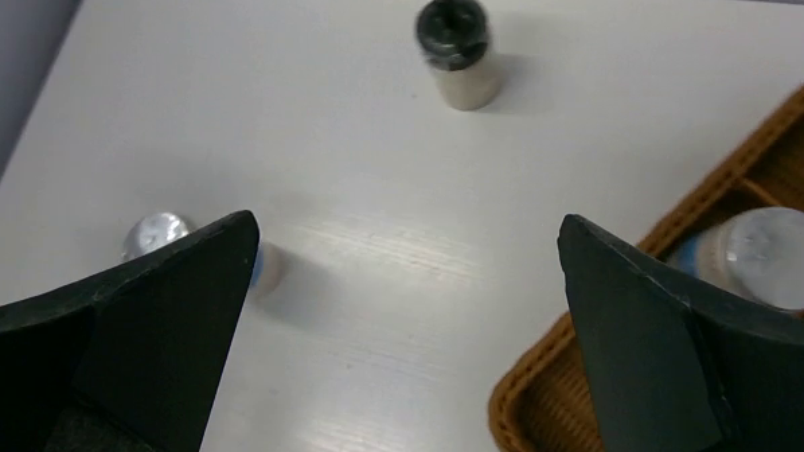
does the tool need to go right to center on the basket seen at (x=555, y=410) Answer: yes
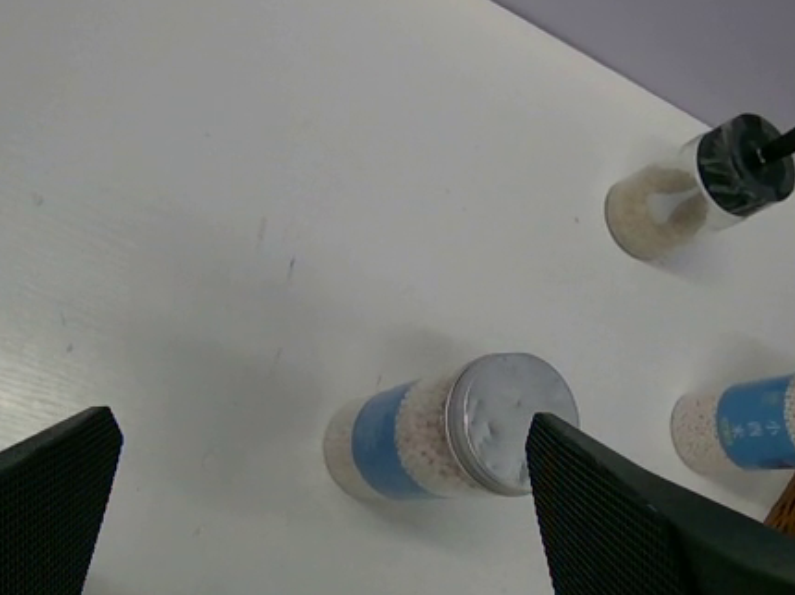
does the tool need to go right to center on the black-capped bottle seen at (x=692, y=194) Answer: yes
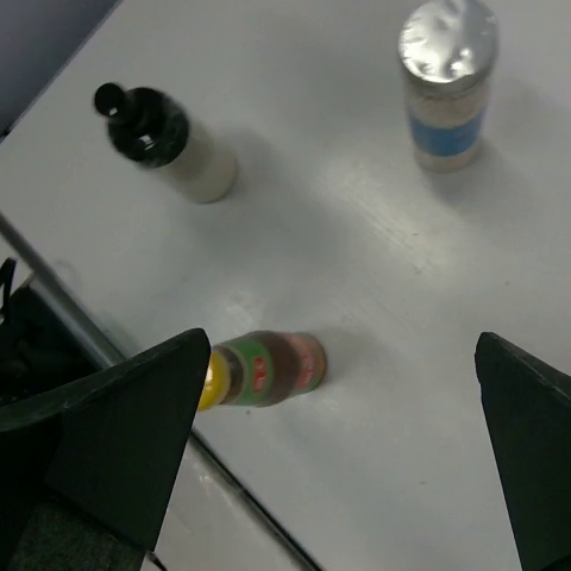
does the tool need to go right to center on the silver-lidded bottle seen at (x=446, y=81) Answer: yes
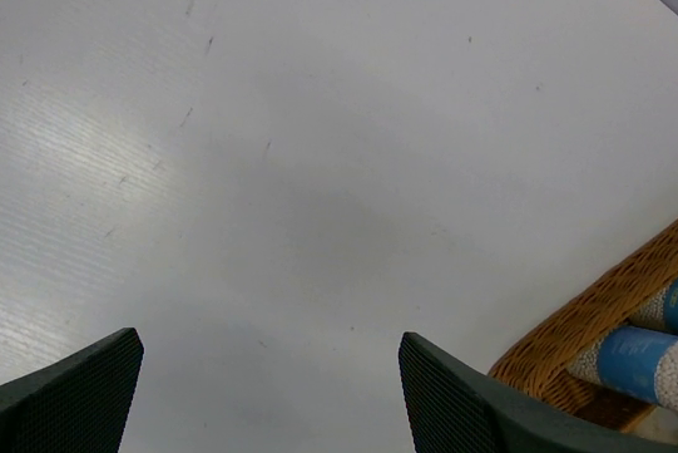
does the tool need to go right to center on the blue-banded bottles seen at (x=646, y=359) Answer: yes
